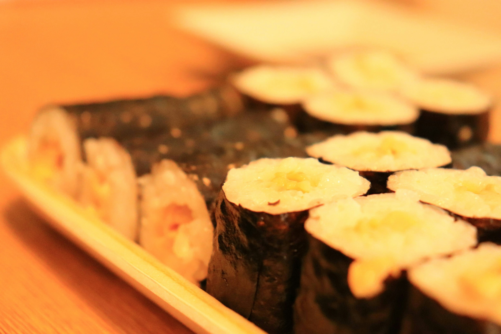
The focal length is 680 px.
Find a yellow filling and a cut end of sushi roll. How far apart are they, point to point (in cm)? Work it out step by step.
Yellow filling: pixel (387, 223), depth ≈ 11.4 cm
Cut end of sushi roll: pixel (385, 236), depth ≈ 11.2 cm
Offset across the image ≈ 0.2 cm
Depth offset = 11.4 − 11.2 = 0.2 cm
Distance = √(offset across the image² + depth offset²) = √(0.2² + 0.2²) = 0.3 cm
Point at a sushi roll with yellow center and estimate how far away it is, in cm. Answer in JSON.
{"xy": [380, 154], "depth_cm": 14.1}
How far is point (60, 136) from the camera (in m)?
0.176
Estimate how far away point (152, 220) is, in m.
0.150
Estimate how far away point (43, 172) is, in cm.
18.2
